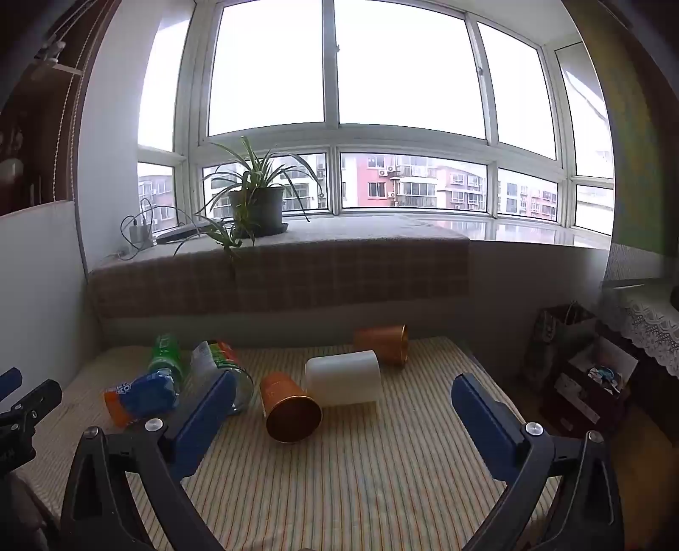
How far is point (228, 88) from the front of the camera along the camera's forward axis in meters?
0.92

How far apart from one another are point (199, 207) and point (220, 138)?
1.178 ft

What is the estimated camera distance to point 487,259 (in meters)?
0.52

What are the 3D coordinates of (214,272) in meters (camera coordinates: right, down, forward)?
(-0.253, -0.043, 0.482)

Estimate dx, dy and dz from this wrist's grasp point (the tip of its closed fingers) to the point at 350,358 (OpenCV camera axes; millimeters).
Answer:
(12, 50, 214)

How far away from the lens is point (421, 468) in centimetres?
24.2

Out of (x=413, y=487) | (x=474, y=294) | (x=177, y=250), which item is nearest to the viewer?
(x=413, y=487)

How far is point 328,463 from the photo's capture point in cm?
25.9

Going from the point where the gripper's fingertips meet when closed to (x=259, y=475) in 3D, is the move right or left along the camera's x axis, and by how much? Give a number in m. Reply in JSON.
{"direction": "left", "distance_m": 0.094}

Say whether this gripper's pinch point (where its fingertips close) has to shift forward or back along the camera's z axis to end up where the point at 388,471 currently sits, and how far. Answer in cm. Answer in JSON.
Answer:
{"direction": "forward", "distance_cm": 11.4}

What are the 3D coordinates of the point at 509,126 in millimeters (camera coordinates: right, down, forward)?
(1025, -1019, 1097)

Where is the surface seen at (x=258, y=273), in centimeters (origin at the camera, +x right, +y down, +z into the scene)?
(-16.0, -3.9, 49.1)

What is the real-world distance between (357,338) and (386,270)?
0.505 ft

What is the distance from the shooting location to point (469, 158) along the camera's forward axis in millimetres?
1159

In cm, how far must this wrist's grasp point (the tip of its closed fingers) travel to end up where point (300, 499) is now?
20.4

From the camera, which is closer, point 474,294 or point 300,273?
point 300,273

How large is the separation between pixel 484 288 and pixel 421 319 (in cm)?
17.5

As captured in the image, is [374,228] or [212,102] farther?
[212,102]

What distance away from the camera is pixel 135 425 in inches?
10.51

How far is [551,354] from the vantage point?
54.6 centimetres

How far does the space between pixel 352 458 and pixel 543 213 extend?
188.7 centimetres

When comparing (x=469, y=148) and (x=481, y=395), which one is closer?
(x=481, y=395)

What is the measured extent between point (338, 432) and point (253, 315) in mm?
310

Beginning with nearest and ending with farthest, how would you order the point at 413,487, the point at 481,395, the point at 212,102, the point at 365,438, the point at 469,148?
1. the point at 481,395
2. the point at 413,487
3. the point at 365,438
4. the point at 212,102
5. the point at 469,148

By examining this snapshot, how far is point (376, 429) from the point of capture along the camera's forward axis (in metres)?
0.31

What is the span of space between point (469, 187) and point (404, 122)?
0.50 meters

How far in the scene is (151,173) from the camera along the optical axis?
2.571 feet
